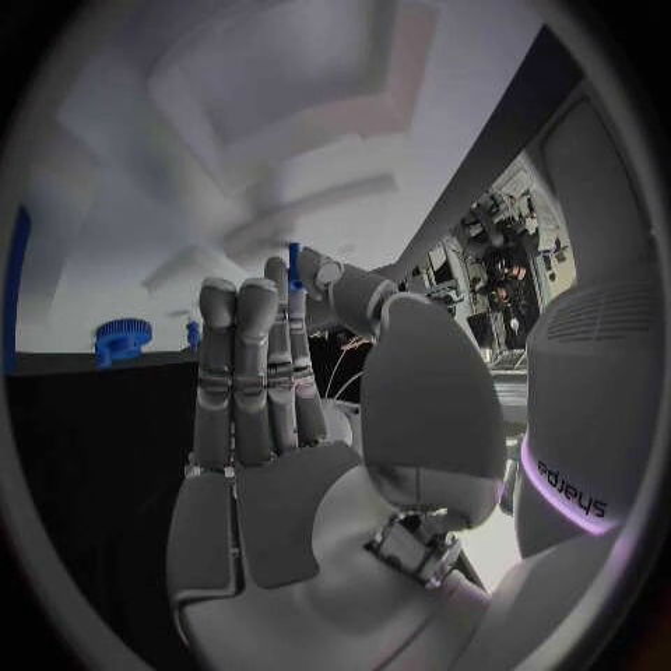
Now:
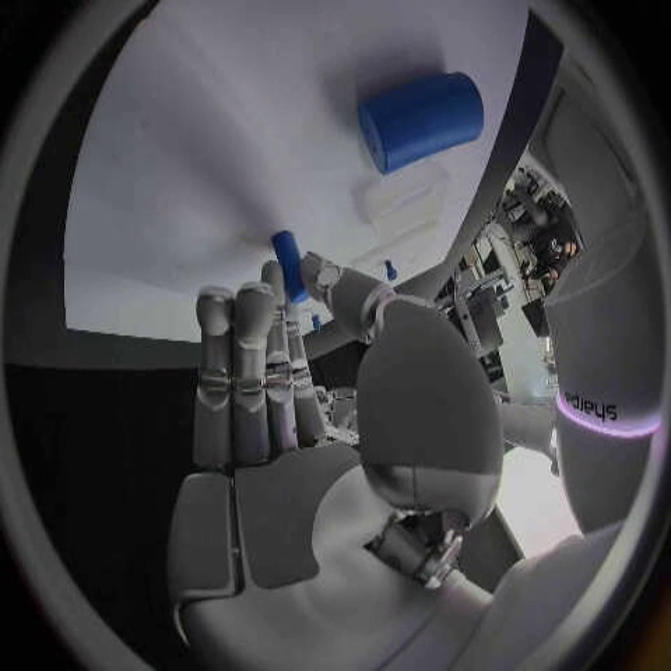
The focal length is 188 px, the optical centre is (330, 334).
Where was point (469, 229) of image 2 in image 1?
[439, 222]
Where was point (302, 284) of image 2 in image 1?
moved
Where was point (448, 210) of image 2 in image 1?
[417, 165]
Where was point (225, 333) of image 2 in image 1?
moved
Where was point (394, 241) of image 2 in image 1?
[302, 204]
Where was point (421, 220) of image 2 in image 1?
[361, 167]
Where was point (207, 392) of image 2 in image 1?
on the gripper
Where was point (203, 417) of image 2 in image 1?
on the gripper
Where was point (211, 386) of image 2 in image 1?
on the gripper
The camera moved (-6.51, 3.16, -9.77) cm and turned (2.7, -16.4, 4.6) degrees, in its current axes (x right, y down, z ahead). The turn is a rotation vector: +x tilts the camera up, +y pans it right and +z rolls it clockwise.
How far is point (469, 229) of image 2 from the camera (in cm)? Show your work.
Same point in image 1: (439, 222)
Lens distortion: too large to triangulate
Estimated depth ≈ 23.5 cm
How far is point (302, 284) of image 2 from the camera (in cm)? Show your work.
Same point in image 1: it moved, so can't triangulate
Estimated depth ≈ 11.4 cm
